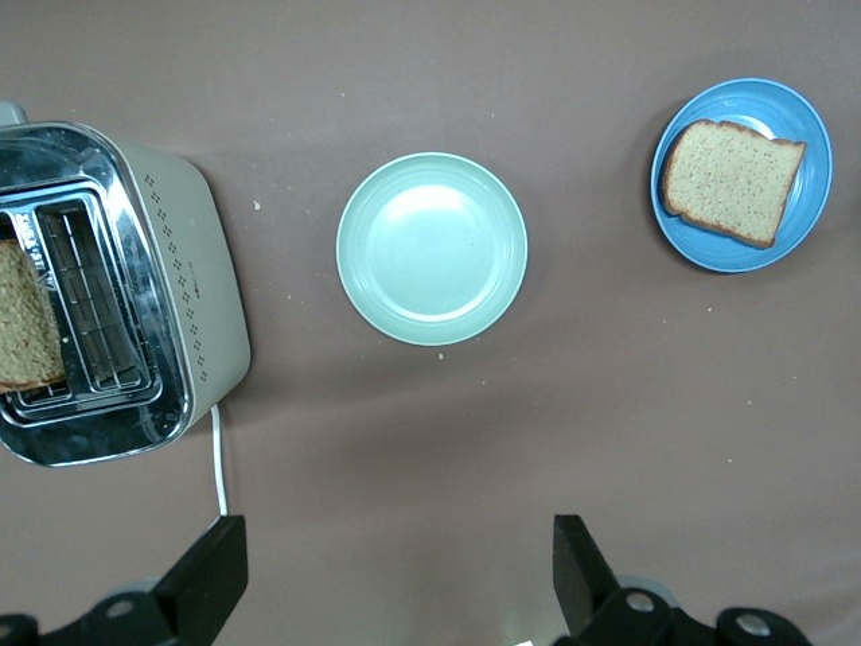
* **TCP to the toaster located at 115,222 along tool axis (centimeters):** 21.4
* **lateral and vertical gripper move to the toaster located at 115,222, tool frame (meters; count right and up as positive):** (-0.218, 0.119)
